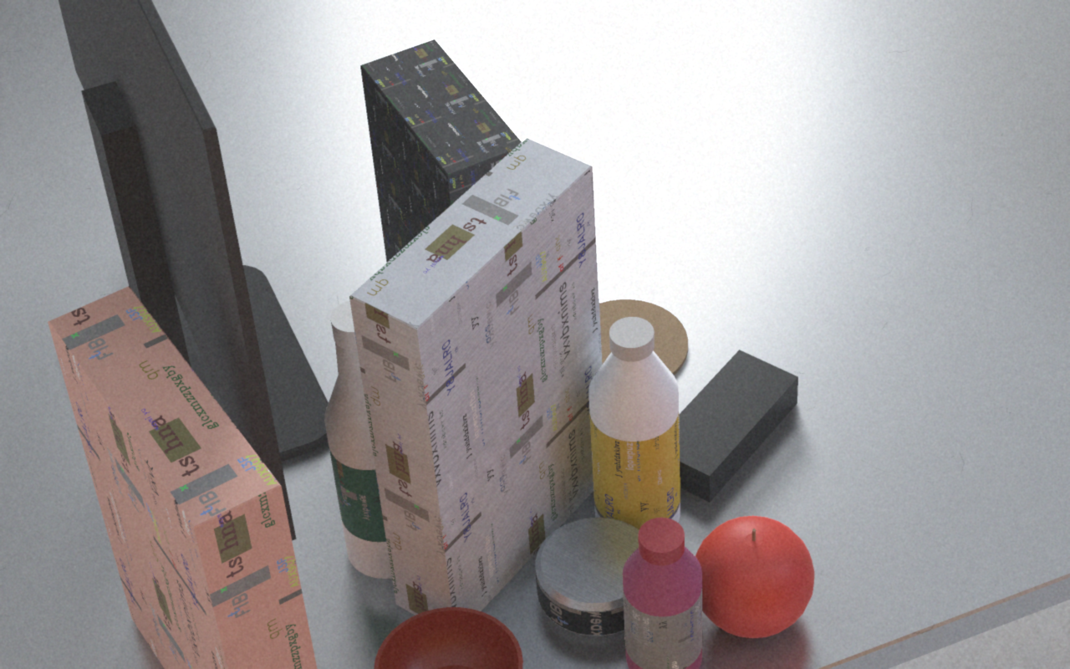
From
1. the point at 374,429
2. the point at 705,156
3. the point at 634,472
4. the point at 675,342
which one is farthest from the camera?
the point at 705,156

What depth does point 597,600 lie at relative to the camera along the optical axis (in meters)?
1.540

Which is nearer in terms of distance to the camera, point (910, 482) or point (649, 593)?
point (649, 593)

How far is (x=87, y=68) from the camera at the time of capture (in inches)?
69.62

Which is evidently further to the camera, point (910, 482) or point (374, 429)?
point (910, 482)

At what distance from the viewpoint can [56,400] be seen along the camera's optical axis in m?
1.755

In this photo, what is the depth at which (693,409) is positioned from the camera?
167.2 centimetres

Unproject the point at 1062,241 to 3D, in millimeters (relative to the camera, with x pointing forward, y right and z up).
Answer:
(1824, 427, 75)

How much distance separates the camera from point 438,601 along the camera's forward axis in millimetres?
1549

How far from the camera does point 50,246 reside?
6.188 feet

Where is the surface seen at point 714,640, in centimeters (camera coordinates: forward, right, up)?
(155.3, 12.4, -21.1)

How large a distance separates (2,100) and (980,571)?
3.235ft

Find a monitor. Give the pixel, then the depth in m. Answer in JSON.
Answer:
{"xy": [189, 230], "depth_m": 1.454}

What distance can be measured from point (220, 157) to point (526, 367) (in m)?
0.310

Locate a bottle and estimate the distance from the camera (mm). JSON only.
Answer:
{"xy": [634, 430], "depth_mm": 1534}

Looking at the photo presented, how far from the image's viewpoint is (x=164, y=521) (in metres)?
1.331

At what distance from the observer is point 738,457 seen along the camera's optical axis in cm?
165.6

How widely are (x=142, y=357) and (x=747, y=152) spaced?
0.722 metres

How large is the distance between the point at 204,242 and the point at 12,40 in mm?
785
